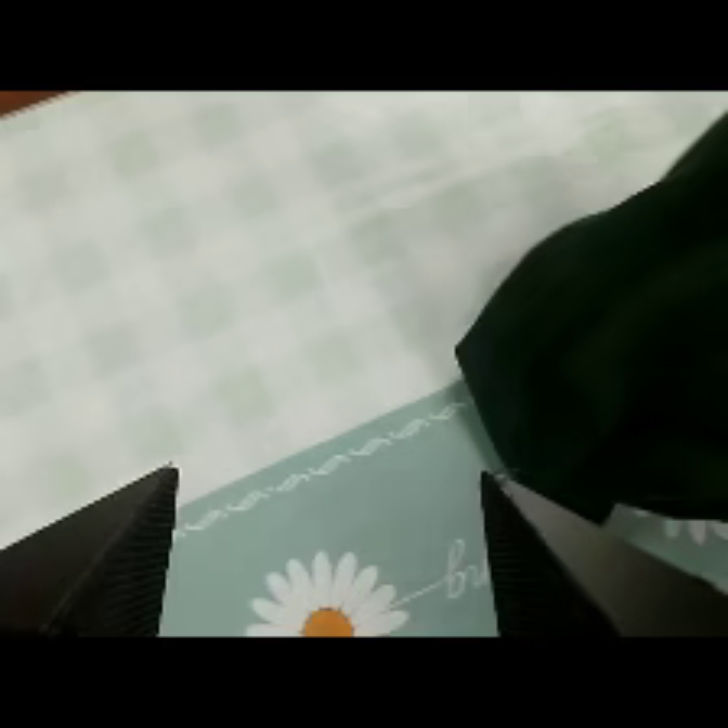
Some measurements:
Q: what depth is the surface at (108,206) at
Reply in plain English.
A: The estimated depth of the surface at (108,206) from the camera is 63.8 centimetres.
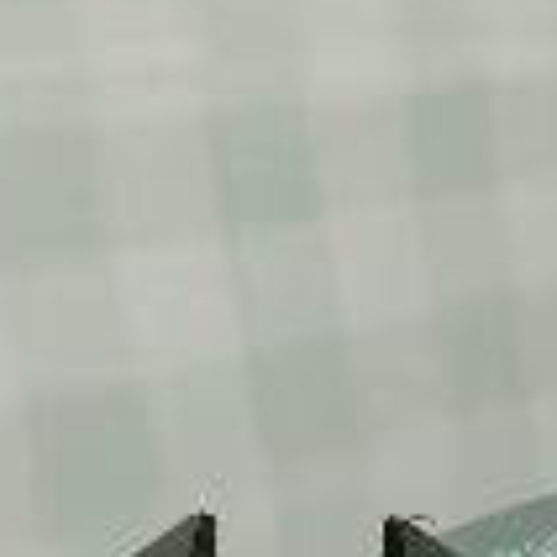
Q: what depth is the surface at (275,239) at
Reply in plain English.
A: The estimated depth of the surface at (275,239) from the camera is 41.1 centimetres.
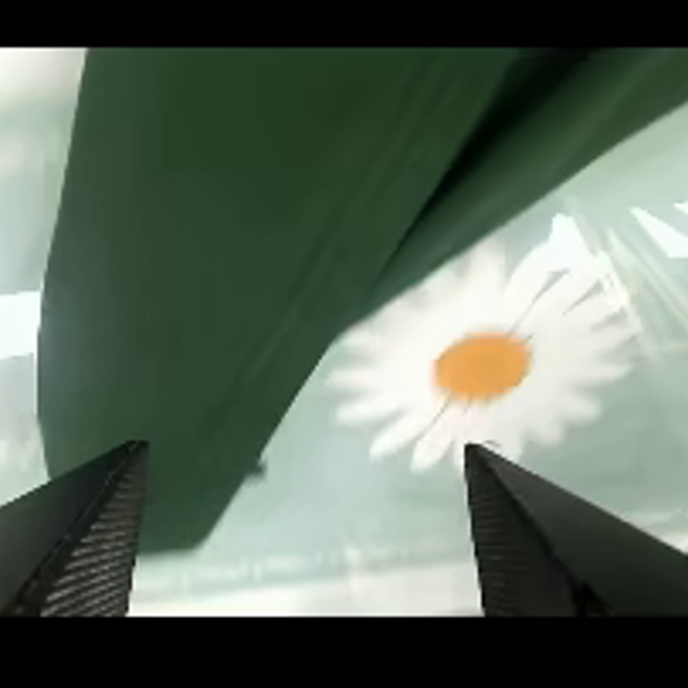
Q: what depth is the surface at (581,384) at
Reply in plain English.
A: The estimated depth of the surface at (581,384) from the camera is 33.1 centimetres.
